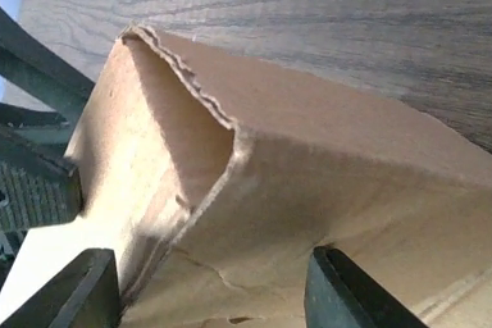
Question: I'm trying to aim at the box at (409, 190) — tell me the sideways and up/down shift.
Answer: Right: 3.4 centimeters and up: 2.1 centimeters.

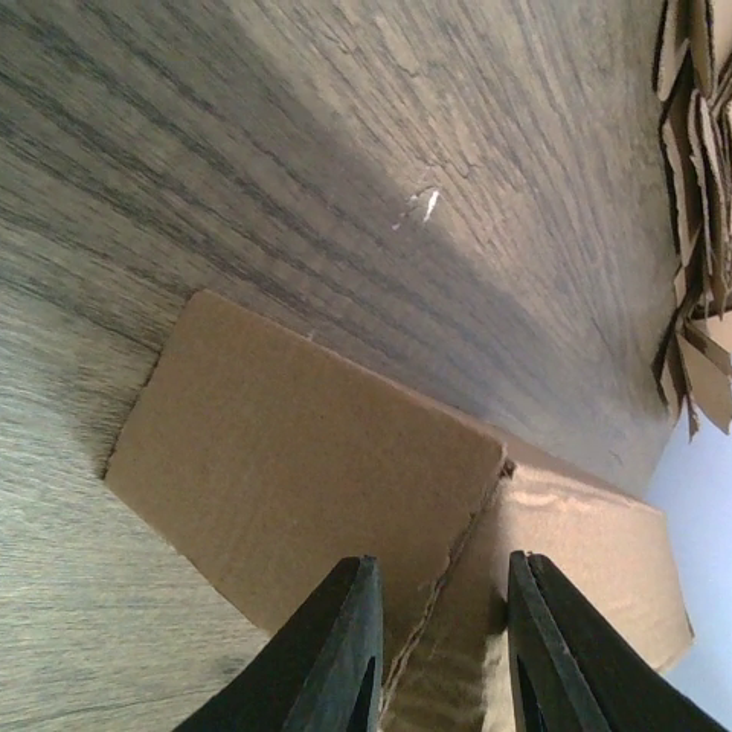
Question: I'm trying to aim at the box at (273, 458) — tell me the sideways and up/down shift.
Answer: Left: 3.3 centimeters and up: 0.7 centimeters.

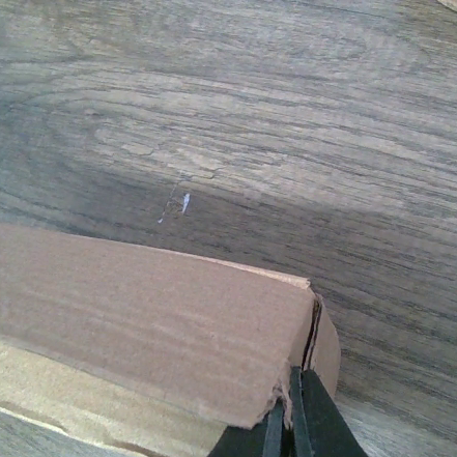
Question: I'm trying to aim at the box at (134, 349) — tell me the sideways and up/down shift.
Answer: Left: 3.0 centimeters and up: 1.9 centimeters.

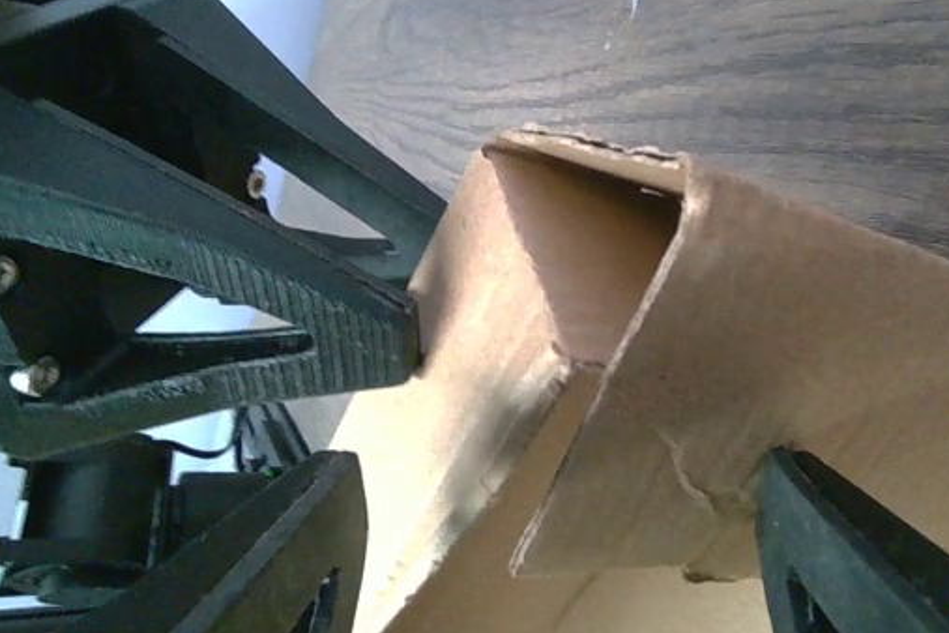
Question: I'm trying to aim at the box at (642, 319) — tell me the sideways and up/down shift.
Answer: Right: 0.8 centimeters and up: 3.1 centimeters.

